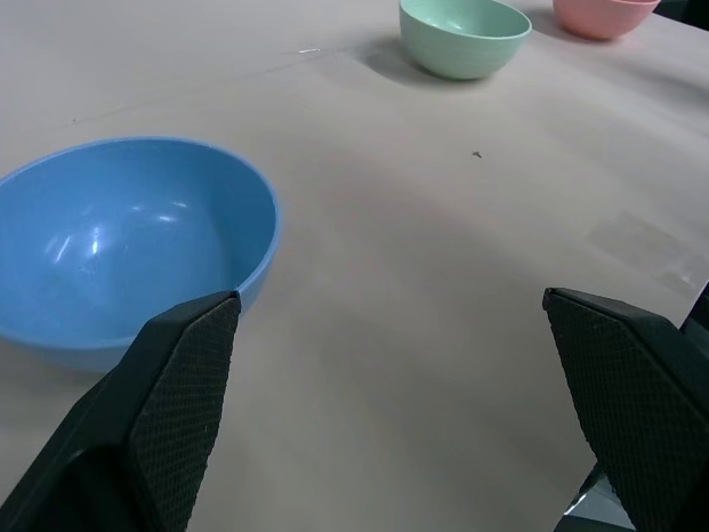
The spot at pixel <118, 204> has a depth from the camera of 9.3 in.
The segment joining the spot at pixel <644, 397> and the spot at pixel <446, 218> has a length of 9.4 in.
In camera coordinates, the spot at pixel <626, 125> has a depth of 16.8 in.
